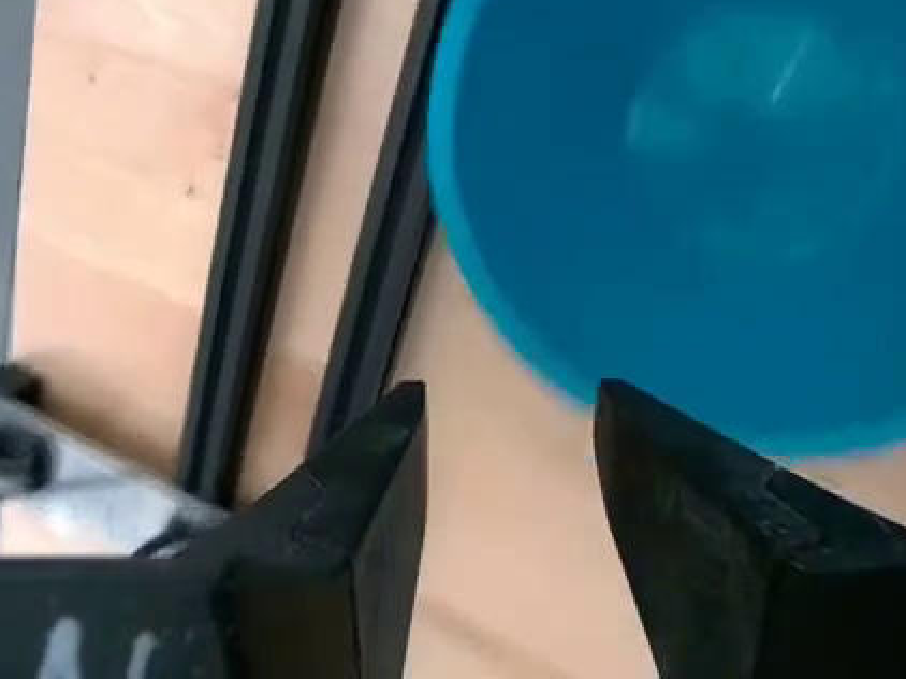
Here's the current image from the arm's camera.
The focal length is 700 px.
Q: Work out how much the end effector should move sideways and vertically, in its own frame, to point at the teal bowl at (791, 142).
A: Right by 3.6 inches, up by 1.1 inches.
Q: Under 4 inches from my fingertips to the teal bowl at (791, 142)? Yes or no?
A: No.
